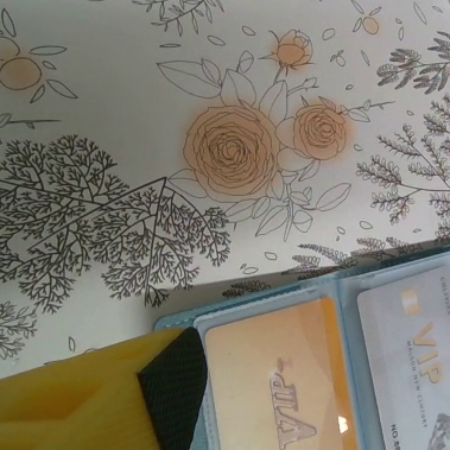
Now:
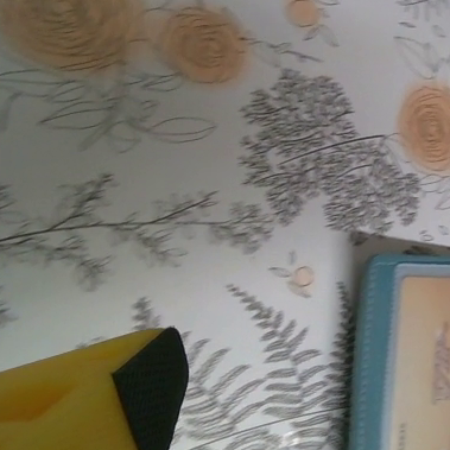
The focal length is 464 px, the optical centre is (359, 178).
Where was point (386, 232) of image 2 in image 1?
[193, 280]
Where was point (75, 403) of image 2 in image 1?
on the gripper
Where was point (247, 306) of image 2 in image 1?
hidden
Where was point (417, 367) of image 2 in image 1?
[250, 419]
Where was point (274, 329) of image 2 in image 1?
hidden
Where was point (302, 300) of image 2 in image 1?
hidden
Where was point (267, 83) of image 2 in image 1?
out of view
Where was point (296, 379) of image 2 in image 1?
out of view
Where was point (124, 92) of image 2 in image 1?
out of view
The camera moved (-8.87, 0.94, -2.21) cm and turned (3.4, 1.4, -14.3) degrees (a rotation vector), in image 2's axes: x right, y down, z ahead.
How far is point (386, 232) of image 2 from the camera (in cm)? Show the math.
In image 1: (193, 280)
Lens distortion: small
Corrected for the turn = (193, 280) rotated by (-3.4, -1.4, 14.3) degrees = (154, 263)
Disparity in x = 154 − 386 = -232 px
Pixels from centre = 154 − 359 = -205 px
Depth = (focal length × move right − pixels from centre × move ahead) ÷ disparity = (464 × (-8.87) − (-205) × (-2.21)) ÷ (-232) = (-4115.68 − 453.05) ÷ (-232) = -4568.73 ÷ (-232) = 19.7 cm
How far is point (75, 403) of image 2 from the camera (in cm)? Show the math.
In image 1: it moves with the camera, so can't triangulate
Depth by eye ≈ 6.3 cm
